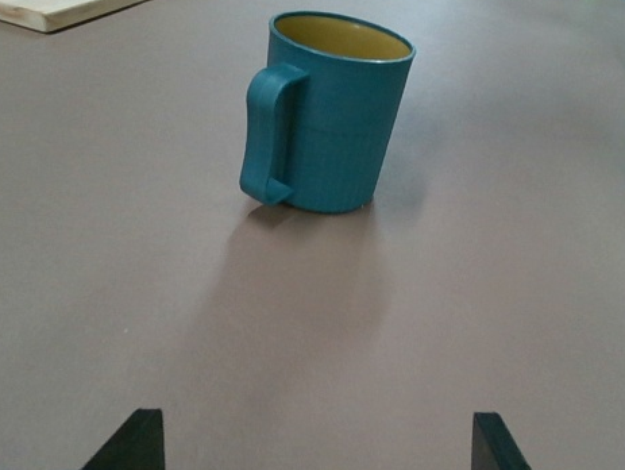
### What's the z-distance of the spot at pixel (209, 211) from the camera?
approx. 30.0 cm

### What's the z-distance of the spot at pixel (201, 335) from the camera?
approx. 22.8 cm

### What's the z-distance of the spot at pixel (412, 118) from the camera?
approx. 44.7 cm

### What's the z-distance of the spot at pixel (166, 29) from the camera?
approx. 52.1 cm

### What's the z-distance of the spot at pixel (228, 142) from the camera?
approx. 36.4 cm

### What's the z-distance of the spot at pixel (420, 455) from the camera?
approx. 19.7 cm

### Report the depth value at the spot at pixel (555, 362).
approx. 24.4 cm

